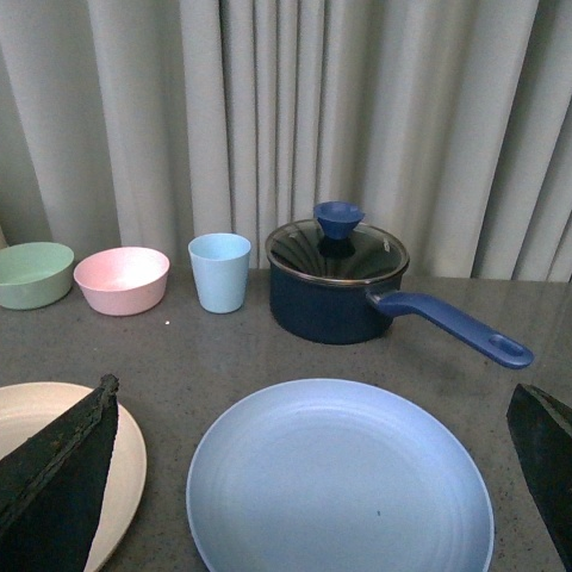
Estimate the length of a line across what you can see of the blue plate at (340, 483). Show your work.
True size: about 22.3 cm
Edge pixels: (188, 475), (480, 475)
Apparent size = 480 - 188 = 292 px
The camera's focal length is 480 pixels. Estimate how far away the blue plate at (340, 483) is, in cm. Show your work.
Depth = focal length * true size / apparent size = 480 * 22.3 / 292 = 36.7 cm
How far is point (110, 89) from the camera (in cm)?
57.8
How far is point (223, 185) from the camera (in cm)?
64.3
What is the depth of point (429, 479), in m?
0.384
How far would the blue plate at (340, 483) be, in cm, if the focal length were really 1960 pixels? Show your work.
Depth = focal length * true size / apparent size = 1960 * 22.3 / 292 = 149.7 cm
